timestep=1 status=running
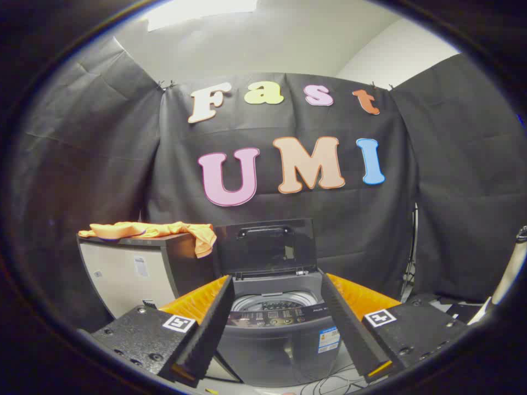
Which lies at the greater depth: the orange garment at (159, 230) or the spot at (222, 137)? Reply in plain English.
The spot at (222, 137) lies farther out.
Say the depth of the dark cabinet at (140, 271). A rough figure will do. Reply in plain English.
It's about 0.33m away.
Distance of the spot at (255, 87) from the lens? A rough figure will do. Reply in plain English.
Depth: 1.04m.
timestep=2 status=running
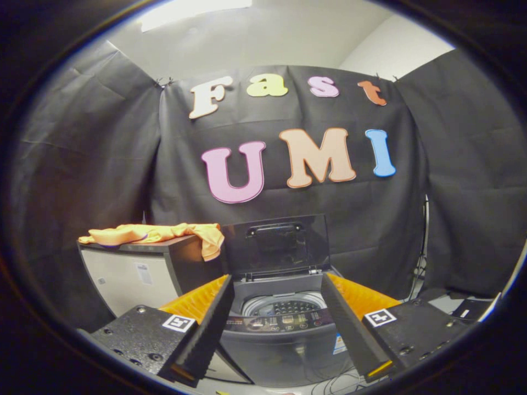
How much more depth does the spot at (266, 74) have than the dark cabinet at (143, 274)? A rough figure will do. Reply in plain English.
It's 0.67m deeper.
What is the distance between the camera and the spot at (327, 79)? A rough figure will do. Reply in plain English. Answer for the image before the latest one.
Its depth is about 1.06m.
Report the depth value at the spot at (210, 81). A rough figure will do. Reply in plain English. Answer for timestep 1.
Roughly 1.06m.
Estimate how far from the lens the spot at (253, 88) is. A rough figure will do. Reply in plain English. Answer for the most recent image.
About 0.97m from the camera.
